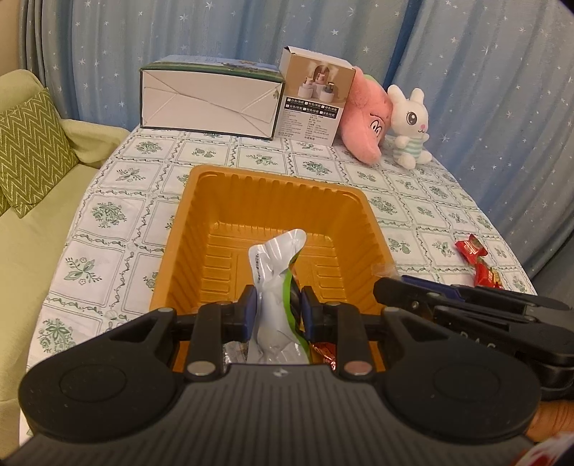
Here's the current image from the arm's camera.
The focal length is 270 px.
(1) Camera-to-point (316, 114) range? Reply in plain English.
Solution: I'd estimate 0.514m.
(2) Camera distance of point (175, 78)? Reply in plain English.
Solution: It's roughly 0.414m from the lens.
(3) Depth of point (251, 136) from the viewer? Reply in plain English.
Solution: About 0.512m from the camera.
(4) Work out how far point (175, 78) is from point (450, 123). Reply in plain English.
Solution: Looks like 0.857m.
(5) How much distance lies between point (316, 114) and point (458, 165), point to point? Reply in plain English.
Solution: Straight line: 0.680m.
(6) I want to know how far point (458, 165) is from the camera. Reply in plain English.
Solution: Around 0.834m.
